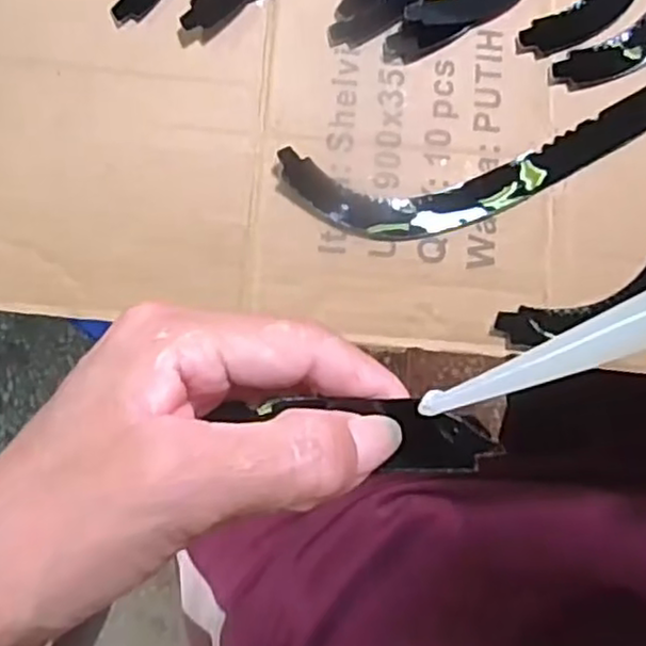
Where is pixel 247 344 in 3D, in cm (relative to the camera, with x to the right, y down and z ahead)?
(-1.9, 0.5, 18.1)

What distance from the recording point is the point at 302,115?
32.9cm

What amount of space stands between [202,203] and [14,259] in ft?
0.294

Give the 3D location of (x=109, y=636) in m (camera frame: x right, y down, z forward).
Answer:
(-0.319, 0.456, 1.110)

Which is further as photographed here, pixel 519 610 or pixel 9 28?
pixel 519 610

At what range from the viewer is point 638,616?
1.182 feet

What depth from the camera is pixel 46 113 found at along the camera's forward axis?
1.052ft

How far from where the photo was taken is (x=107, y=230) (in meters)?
0.322

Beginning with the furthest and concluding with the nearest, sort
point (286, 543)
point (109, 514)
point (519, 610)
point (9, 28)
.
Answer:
point (286, 543) > point (519, 610) > point (9, 28) > point (109, 514)

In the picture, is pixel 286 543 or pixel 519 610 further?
pixel 286 543

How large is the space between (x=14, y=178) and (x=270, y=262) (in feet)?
0.417

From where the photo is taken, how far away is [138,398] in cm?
16.8

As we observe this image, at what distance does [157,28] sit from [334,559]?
305 mm

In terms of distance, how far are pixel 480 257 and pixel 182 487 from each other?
8.56 inches

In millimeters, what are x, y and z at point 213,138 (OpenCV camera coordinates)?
(-52, -88, 326)

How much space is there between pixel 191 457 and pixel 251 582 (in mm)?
331

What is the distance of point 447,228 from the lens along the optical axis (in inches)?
13.09

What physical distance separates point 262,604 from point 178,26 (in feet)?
1.089

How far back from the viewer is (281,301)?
32.6cm

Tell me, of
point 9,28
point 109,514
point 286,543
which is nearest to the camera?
point 109,514

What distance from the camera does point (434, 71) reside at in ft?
1.105

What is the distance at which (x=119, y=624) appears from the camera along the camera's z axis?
1.113m

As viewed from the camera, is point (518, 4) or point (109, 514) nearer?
point (109, 514)
